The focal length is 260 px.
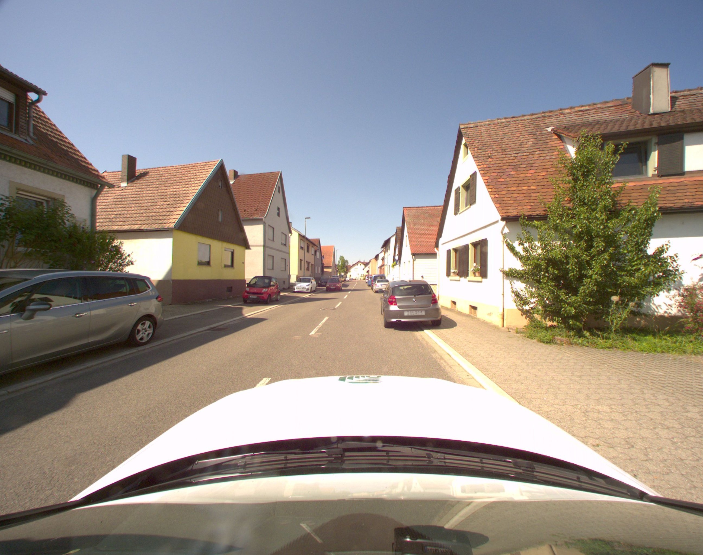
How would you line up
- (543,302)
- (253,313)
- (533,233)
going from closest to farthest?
(543,302) → (533,233) → (253,313)

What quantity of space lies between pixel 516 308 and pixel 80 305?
9781 mm

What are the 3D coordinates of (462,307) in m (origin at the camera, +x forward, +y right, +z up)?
(10.78, 4.36, -1.27)

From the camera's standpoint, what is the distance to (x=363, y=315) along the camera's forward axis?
1057 cm

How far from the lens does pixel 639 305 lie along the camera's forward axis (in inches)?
262

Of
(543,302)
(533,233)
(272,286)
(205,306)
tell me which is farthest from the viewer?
(272,286)

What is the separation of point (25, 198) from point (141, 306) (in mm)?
5488

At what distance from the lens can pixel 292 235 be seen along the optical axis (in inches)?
1408

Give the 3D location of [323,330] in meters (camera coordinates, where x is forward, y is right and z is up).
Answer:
(7.70, -0.96, -1.57)

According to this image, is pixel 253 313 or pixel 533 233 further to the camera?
pixel 253 313

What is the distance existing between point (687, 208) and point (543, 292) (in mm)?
3666

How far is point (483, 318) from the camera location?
889cm

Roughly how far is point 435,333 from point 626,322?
483cm

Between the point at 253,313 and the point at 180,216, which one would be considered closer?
the point at 253,313

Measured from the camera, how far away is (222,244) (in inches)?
653

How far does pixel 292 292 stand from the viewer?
24484 mm

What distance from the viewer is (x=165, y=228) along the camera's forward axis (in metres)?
12.1

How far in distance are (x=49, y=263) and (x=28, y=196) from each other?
82.5 inches

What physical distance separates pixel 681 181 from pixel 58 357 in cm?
1400

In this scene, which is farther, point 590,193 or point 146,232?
point 146,232

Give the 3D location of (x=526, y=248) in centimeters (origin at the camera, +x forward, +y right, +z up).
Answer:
(701, 453, 73)

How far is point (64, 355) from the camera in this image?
14.3ft

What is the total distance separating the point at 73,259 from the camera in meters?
8.18
